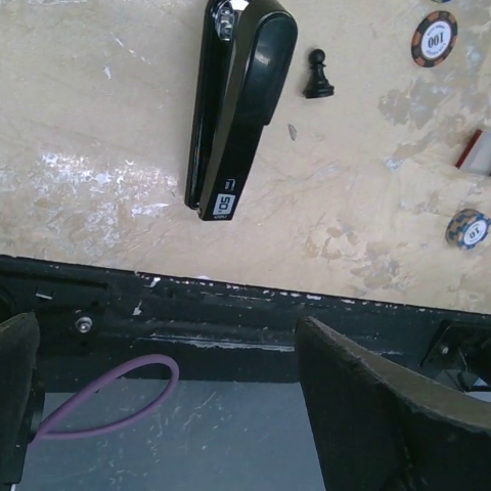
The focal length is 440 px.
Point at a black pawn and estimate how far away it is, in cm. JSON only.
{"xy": [319, 89], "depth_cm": 31.3}
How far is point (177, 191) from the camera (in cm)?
33.7
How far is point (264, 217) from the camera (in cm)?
37.3
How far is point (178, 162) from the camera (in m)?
0.33
